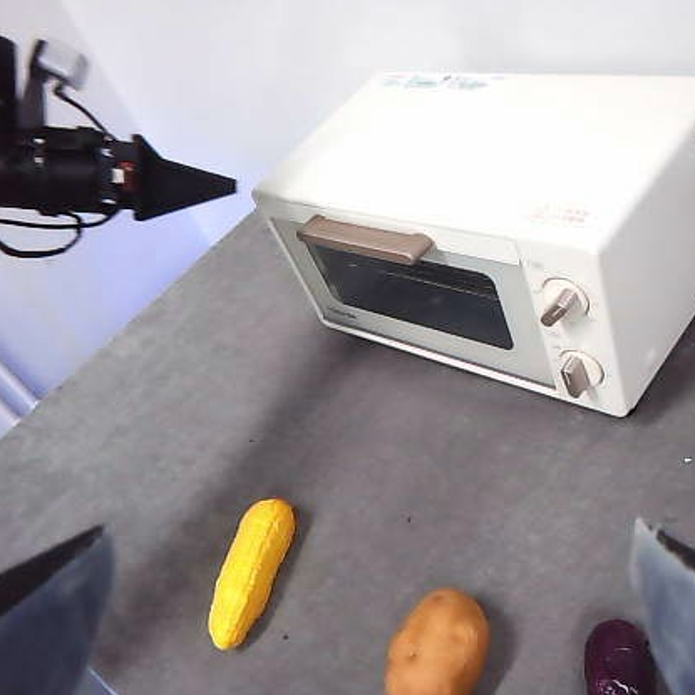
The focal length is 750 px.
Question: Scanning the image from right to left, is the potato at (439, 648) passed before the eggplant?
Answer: No

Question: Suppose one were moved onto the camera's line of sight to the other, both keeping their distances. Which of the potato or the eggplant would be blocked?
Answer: The eggplant

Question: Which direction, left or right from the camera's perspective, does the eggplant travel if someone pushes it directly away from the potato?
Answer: Right

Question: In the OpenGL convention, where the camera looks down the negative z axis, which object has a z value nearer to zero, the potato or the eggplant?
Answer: The potato

